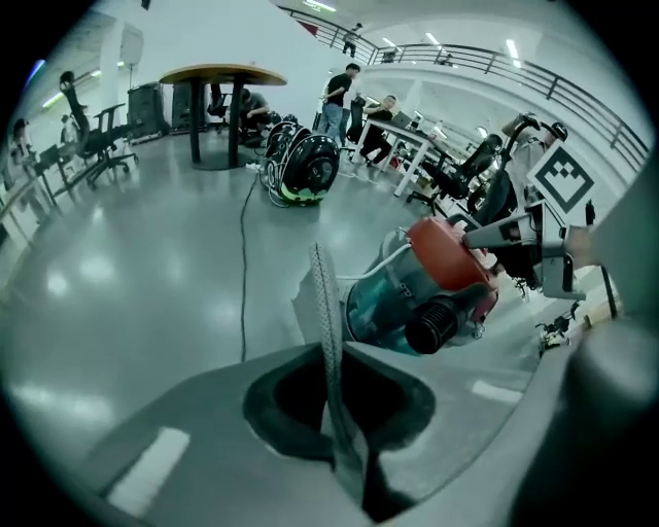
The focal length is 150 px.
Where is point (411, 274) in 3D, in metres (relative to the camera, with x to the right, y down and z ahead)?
(0.134, 0.017, 0.241)

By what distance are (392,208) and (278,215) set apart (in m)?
1.047

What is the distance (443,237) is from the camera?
0.204 meters

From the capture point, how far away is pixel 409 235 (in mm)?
263

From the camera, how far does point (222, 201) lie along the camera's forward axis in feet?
2.371

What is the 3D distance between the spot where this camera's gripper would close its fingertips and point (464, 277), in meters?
0.204

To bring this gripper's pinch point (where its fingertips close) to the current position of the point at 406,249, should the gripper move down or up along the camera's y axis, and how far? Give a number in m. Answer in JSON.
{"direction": "up", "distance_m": 0.079}

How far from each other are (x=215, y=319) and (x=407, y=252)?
1.758 ft

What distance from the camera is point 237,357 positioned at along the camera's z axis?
35.4 cm

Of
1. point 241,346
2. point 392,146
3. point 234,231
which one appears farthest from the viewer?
point 392,146

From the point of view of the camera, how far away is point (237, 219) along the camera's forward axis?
2.199 feet

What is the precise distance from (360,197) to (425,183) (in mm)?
2493

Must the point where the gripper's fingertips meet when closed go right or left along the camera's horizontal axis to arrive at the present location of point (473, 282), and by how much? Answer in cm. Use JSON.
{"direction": "right", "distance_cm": 20.2}

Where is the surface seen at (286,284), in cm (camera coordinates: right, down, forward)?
(-15.9, 7.3, 54.7)

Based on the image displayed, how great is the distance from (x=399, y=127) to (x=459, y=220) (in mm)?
1916

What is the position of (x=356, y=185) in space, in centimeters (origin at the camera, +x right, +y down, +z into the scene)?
(25.6, -77.4, 141.3)

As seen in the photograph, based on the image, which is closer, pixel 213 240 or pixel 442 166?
pixel 213 240

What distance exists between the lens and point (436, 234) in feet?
0.704

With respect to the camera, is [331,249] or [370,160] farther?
[370,160]

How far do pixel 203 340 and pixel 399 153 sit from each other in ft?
13.685

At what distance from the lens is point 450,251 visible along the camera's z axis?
194mm

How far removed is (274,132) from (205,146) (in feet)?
3.837

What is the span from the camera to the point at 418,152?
49.24 inches

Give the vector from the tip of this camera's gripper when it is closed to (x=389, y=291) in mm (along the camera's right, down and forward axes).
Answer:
(99, -4, 158)

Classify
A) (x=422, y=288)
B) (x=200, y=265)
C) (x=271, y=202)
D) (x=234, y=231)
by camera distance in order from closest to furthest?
(x=422, y=288) → (x=200, y=265) → (x=234, y=231) → (x=271, y=202)

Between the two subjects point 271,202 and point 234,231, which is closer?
point 234,231

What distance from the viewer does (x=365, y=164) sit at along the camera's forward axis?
2.298 meters
